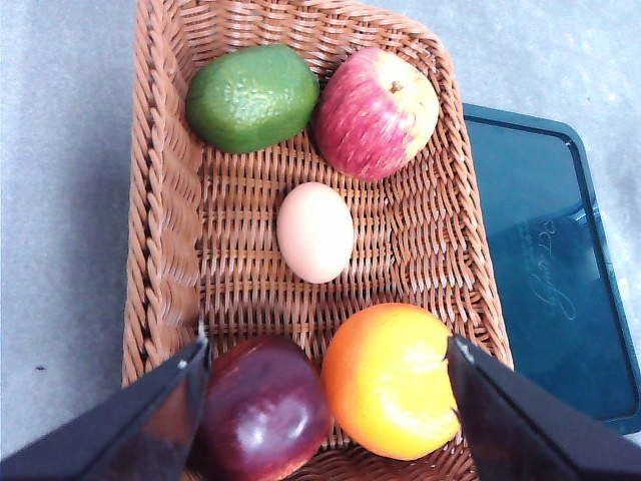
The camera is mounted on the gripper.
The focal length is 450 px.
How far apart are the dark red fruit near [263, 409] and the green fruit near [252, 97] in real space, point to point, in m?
0.155

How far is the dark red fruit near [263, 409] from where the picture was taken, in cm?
18.9

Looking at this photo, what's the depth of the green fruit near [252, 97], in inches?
9.5

